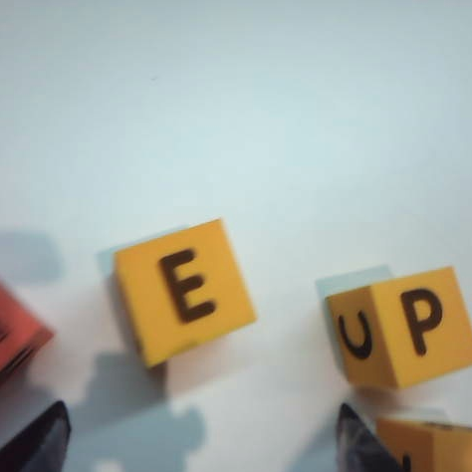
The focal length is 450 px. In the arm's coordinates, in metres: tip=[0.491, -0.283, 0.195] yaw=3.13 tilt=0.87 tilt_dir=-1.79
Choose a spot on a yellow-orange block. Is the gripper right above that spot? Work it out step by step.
Yellow-orange block: at (430, 449)
Spot straight below the gripper: (157, 406)
Gap right in the picture: about 0.123 m
Gap up in the picture: about -0.017 m
Picture right, in the arm's axes = (cos(yaw), sin(yaw)) = (cos(3.13), sin(3.13)) = (-1.000, 0.012)
Picture up, in the arm's axes = (-sin(yaw), cos(yaw)) = (-0.012, -1.000)
Move = gap right * picture right + gap up * picture up = 0.123 * (-1.000, 0.012) + (-0.017) * (-0.012, -1.000) = (-0.123, 0.018) m
New position = tip + move = (0.491, -0.283) + (-0.123, 0.018) = (0.368, -0.265) m
Length of the move = sqrt((-0.123)^2 + 0.018^2) = 0.124 m
Lined up (within 0.02 m)? 0.124 >= 0.02, so no
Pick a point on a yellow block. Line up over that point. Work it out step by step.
Yellow block: at (184, 293)
Spot straight below the gripper: (157, 406)
Gap right in the picture: about 0.003 m
Gap up in the picture: about 0.046 m
Picture right, in the arm's axes = (cos(yaw), sin(yaw)) = (cos(3.13), sin(3.13)) = (-1.000, 0.012)
Picture up, in the arm's axes = (-sin(yaw), cos(yaw)) = (-0.012, -1.000)
Move = gap right * picture right + gap up * picture up = 0.003 * (-1.000, 0.012) + 0.046 * (-0.012, -1.000) = (-0.004, -0.046) m
New position = tip + move = (0.491, -0.283) + (-0.004, -0.046) = (0.487, -0.329) m
Length of the move = sqrt((-0.004)^2 + (-0.046)^2) = 0.046 m
Lined up already (within 0.02 m)? 0.046 >= 0.02, so no
